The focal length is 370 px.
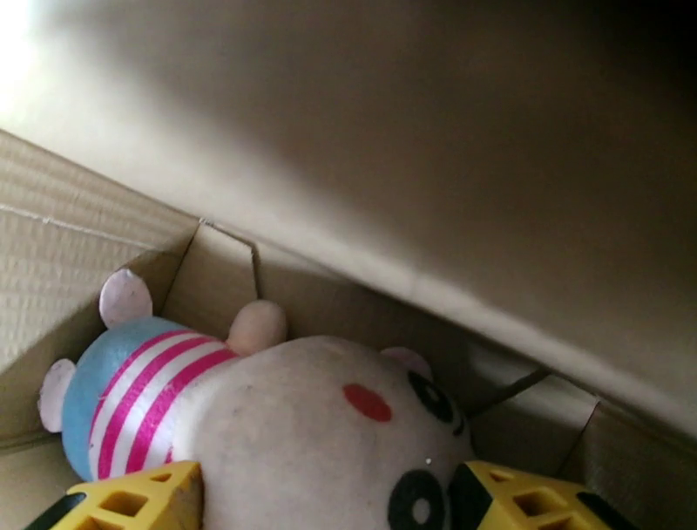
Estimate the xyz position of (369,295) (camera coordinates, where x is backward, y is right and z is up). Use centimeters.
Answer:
(-16.6, 1.4, -0.1)

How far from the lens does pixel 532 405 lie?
0.149 meters

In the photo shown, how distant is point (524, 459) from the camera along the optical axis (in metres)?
0.148

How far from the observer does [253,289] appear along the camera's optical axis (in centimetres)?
17.6

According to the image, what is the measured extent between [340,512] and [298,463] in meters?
0.014

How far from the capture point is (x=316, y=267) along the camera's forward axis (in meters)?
0.171

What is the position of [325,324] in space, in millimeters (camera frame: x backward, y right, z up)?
(-169, -6, -15)

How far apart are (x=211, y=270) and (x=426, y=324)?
10.9 cm

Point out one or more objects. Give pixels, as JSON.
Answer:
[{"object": "plush doll", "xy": [331, 427]}]

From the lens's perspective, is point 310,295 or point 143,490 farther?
point 310,295

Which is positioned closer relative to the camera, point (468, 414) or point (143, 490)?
point (143, 490)

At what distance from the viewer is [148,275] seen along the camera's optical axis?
15.9cm

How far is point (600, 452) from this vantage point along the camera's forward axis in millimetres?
139

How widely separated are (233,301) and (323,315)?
46 millimetres

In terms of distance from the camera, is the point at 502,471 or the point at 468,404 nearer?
the point at 502,471

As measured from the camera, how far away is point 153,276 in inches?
6.42

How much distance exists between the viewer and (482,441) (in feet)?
0.502

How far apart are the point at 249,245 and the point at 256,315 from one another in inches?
1.82
